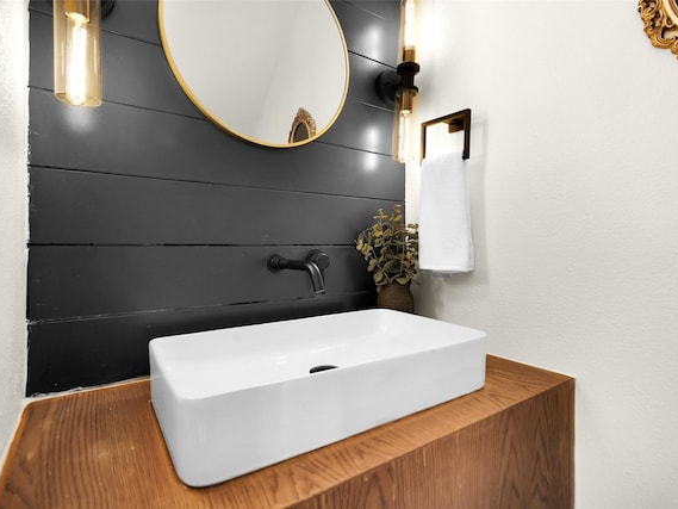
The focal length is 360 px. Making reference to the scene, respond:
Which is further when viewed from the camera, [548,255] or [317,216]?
[317,216]

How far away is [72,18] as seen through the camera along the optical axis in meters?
0.73

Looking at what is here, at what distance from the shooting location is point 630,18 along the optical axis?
0.81m

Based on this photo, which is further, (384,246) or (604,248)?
(384,246)

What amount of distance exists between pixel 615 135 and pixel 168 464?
3.70ft

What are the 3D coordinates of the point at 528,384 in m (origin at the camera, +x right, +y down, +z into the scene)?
(0.46, 0.32, 0.88)

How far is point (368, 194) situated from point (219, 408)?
94cm

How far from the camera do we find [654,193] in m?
0.78

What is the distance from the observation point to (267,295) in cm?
108

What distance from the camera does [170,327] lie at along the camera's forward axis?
934 mm

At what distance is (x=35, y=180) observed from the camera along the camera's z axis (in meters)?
0.78

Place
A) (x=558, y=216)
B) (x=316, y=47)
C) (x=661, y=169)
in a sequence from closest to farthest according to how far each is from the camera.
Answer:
1. (x=661, y=169)
2. (x=558, y=216)
3. (x=316, y=47)

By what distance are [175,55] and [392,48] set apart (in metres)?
0.79

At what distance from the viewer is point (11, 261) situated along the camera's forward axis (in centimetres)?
63

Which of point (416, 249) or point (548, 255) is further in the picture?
point (416, 249)

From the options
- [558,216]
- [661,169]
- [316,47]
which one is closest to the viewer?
[661,169]

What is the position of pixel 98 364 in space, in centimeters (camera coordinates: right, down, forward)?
(-57, 26, 85)

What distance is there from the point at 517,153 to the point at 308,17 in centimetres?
78

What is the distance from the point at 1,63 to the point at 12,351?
0.48 metres

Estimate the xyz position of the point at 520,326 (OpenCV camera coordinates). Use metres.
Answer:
(0.52, 0.20, 1.03)

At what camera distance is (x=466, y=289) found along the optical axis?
1.17 m

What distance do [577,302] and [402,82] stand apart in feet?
2.89

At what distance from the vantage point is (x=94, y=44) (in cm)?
76
